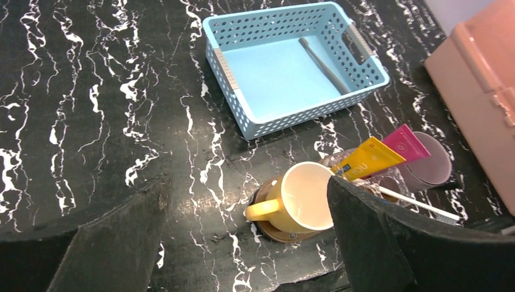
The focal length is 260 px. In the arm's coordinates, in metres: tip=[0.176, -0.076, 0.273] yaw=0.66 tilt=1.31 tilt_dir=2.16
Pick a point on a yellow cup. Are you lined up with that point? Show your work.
Yellow cup: pixel (294, 208)
Where the gripper would land, going straight down: (205, 232)
Error right in the image ≈ 0.088 m
Error up in the image ≈ 0.016 m
Image right, in the arm's axes = (cos(yaw), sin(yaw)) = (cos(0.66), sin(0.66)) = (0.790, 0.613)
Image up, in the arm's axes = (-sin(yaw), cos(yaw)) = (-0.613, 0.790)
Move = error right · image right + error up · image up = 0.088 · (0.790, 0.613) + 0.016 · (-0.613, 0.790) = (0.060, 0.067) m
Target = tip + move = (0.176, -0.076) + (0.060, 0.067) = (0.236, -0.009) m
Distance to move = √(0.060² + 0.067²) = 0.090 m
Lined up (within 0.02 m)? 0.090 ≥ 0.02, so no
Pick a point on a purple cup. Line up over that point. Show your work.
Purple cup: pixel (432, 173)
Where the gripper would land, going straight down: (205, 232)
Error right in the image ≈ 0.337 m
Error up in the image ≈ 0.087 m
Image right, in the arm's axes = (cos(yaw), sin(yaw)) = (cos(0.66), sin(0.66)) = (0.790, 0.613)
Image up, in the arm's axes = (-sin(yaw), cos(yaw)) = (-0.613, 0.790)
Move = error right · image right + error up · image up = 0.337 · (0.790, 0.613) + 0.087 · (-0.613, 0.790) = (0.213, 0.275) m
Target = tip + move = (0.176, -0.076) + (0.213, 0.275) = (0.389, 0.199) m
Distance to move = √(0.213² + 0.275²) = 0.348 m
Lined up before moving (within 0.02 m)? 0.348 ≥ 0.02, so no
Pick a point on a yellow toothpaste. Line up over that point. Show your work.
Yellow toothpaste: pixel (372, 157)
Where the gripper would land, going straight down: (205, 232)
Error right in the image ≈ 0.178 m
Error up in the image ≈ 0.073 m
Image right, in the arm's axes = (cos(yaw), sin(yaw)) = (cos(0.66), sin(0.66)) = (0.790, 0.613)
Image up, in the arm's axes = (-sin(yaw), cos(yaw)) = (-0.613, 0.790)
Move = error right · image right + error up · image up = 0.178 · (0.790, 0.613) + 0.073 · (-0.613, 0.790) = (0.096, 0.167) m
Target = tip + move = (0.176, -0.076) + (0.096, 0.167) = (0.272, 0.091) m
Distance to move = √(0.096² + 0.167²) = 0.193 m
Lined up before moving (within 0.02 m)? 0.193 ≥ 0.02, so no
